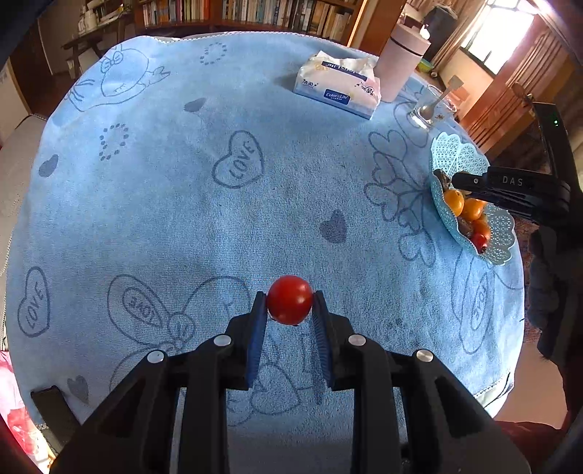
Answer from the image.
Determine whether the red cherry tomato near column 290, row 293 is narrower than 5 cm.

Yep

The red cherry tomato near column 290, row 293 and the cloth near column 185, row 181: which is further from the camera?

The cloth

How far is the tissue pack near column 347, row 84 from where the picture was taken?

Approx. 25.8 cm

Distance from the red cherry tomato near column 290, row 293 to the cloth near column 185, row 181?

Approx. 17.8 cm

